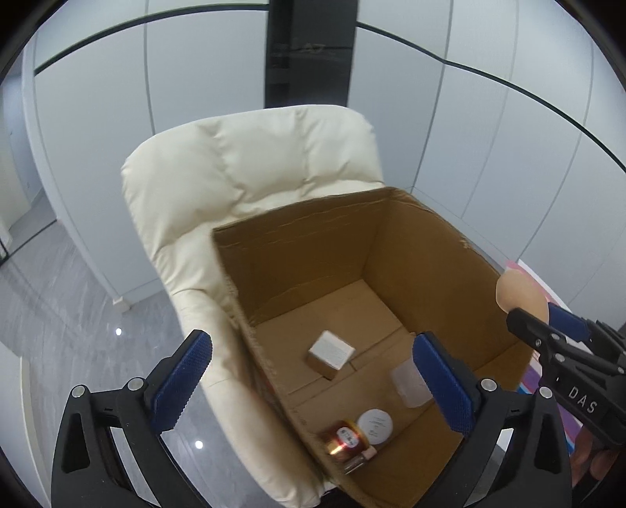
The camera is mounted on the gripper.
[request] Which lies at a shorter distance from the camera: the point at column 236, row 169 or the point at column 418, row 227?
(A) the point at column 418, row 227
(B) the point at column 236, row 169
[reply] A
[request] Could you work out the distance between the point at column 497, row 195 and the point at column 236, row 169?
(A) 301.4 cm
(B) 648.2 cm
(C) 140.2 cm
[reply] C
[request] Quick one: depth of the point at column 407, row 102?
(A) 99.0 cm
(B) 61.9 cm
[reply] A
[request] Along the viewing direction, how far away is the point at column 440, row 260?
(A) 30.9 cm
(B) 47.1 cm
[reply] A
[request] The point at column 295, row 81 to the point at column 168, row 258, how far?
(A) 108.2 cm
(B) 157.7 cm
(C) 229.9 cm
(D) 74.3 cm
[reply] D
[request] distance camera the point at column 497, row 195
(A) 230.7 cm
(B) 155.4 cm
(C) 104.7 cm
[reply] C
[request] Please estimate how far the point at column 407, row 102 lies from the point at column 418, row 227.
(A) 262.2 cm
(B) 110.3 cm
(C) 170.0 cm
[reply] B
